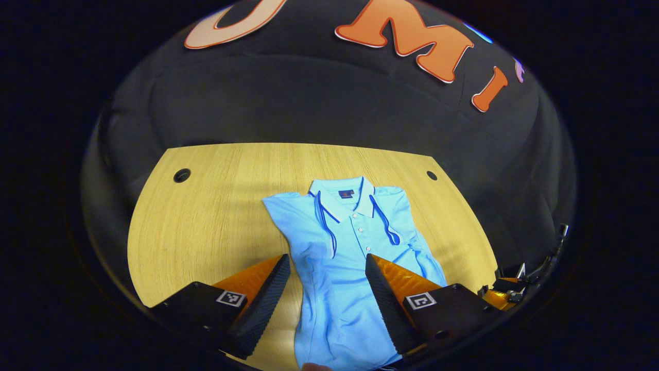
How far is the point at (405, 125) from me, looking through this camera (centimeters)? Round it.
47 cm or so.
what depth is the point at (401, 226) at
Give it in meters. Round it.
Looks like 0.35 m.
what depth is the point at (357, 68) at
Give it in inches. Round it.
Its depth is about 11 in.
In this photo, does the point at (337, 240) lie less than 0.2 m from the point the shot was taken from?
no
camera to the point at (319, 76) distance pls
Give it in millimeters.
About 296 mm.
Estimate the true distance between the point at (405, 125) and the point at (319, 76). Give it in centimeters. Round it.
Close to 33 cm.
